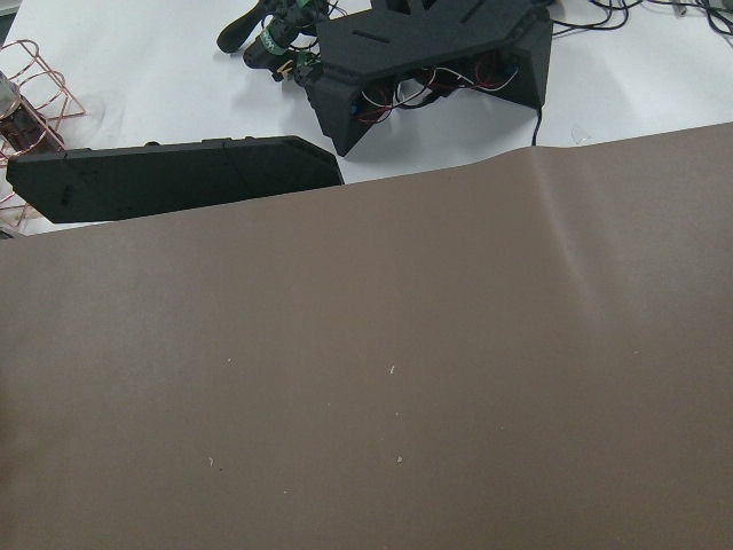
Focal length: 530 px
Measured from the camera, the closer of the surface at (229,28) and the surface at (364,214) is the surface at (364,214).
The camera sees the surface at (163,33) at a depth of 904 millimeters.
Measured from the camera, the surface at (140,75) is 859 millimeters away.
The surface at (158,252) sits 545 millimeters from the camera.
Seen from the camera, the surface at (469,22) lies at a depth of 591 millimeters.
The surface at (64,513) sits 434 millimeters from the camera.
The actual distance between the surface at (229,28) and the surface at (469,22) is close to 410 millimeters.
